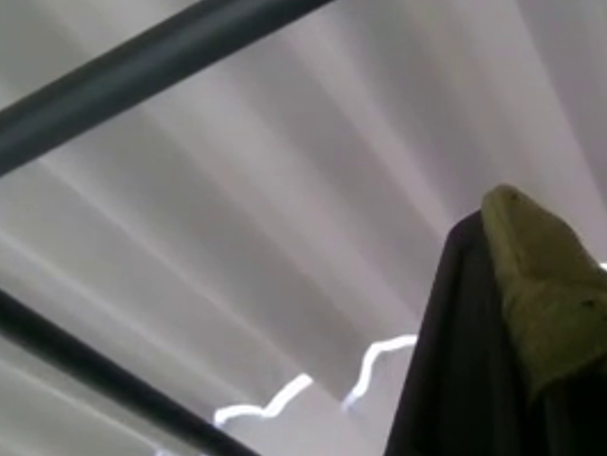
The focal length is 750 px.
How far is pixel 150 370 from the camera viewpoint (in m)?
1.501

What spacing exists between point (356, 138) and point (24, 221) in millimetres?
510

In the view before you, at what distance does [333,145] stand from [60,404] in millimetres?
776

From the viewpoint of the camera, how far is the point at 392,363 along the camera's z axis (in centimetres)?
152.6

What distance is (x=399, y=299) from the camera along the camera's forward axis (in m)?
1.417

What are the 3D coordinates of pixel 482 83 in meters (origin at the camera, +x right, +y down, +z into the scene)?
(0.271, -0.217, 1.086)

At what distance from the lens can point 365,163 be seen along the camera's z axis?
117.7 cm

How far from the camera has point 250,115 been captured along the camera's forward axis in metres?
1.094

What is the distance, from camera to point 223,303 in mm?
1326

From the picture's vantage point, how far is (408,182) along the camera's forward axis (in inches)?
47.48

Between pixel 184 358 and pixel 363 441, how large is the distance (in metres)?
0.386

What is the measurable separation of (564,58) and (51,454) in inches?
49.90

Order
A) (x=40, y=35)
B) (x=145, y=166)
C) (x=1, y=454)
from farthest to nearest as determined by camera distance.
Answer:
(x=1, y=454) > (x=145, y=166) > (x=40, y=35)

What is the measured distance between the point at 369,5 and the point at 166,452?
1105 millimetres

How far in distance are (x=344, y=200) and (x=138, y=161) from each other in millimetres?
320

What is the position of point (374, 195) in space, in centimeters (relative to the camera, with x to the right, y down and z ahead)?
(12.3, -5.3, 122.7)

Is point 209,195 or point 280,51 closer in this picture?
point 280,51

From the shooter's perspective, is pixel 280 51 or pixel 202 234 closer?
pixel 280 51

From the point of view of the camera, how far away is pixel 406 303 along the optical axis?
1418 millimetres

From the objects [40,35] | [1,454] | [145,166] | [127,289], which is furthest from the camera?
[1,454]

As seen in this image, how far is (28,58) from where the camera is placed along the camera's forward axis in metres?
1.006

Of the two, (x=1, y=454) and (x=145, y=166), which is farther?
(x=1, y=454)

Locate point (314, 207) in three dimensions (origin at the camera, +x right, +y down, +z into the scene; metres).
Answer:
(0.026, -0.033, 1.232)
